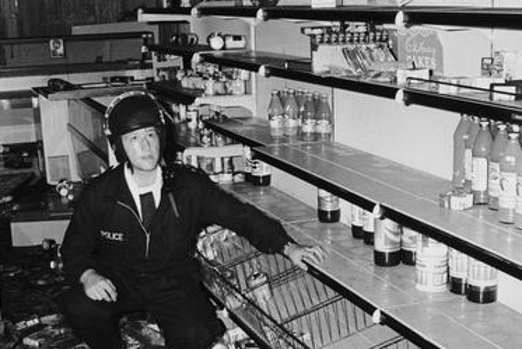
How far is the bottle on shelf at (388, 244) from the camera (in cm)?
409.4
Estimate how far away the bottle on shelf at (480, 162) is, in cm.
349.6
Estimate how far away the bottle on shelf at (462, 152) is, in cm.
374.8
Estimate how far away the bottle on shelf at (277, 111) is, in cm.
563.1
